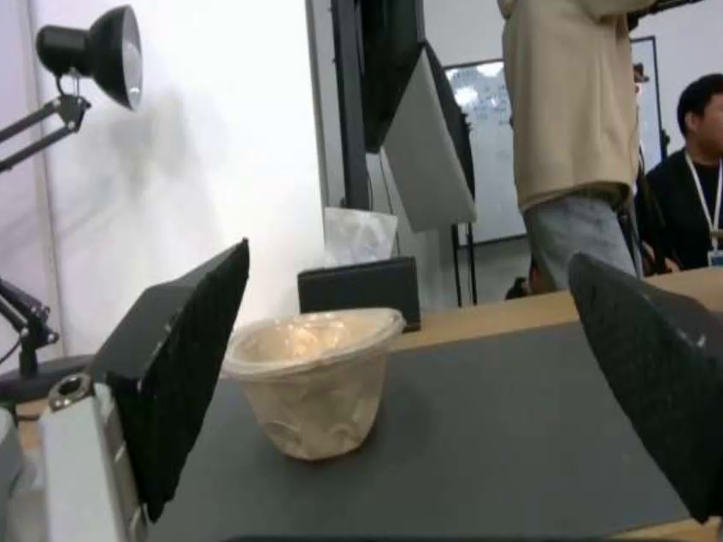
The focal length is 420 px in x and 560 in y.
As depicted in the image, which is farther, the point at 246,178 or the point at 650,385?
the point at 246,178

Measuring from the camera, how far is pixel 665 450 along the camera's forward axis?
87mm

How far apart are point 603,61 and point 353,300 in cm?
100.4

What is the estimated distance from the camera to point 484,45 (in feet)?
9.495

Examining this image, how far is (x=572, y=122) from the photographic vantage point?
3.952 ft

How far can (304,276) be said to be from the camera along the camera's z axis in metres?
0.677

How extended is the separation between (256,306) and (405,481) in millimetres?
649

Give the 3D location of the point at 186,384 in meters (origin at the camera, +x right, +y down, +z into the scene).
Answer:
(-0.039, 0.019, 0.092)

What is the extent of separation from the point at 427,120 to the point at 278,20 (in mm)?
1126

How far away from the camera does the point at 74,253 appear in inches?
33.54

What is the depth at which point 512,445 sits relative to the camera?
28.6 cm

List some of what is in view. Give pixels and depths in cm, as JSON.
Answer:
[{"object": "bowl", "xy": [316, 381], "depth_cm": 25.2}]

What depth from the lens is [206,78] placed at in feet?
2.792

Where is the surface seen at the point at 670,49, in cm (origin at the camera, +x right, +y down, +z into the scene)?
(225.7, -121.2, 289.9)

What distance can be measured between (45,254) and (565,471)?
37.18 inches

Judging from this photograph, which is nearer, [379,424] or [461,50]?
[379,424]

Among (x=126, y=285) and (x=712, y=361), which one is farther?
(x=126, y=285)

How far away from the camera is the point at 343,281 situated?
0.673m
